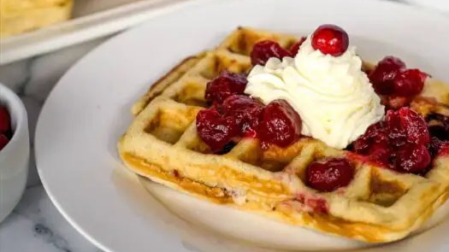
Question: Distance between the swirl of whipped cream at pixel [321, 92] and the waffle at pixel [286, 167] please
Report lengths in cm.
Answer: 3.4 cm.

Question: Longest visible extent of the swirl of whipped cream at pixel [321, 92], in cm?
Answer: 5.4 cm.

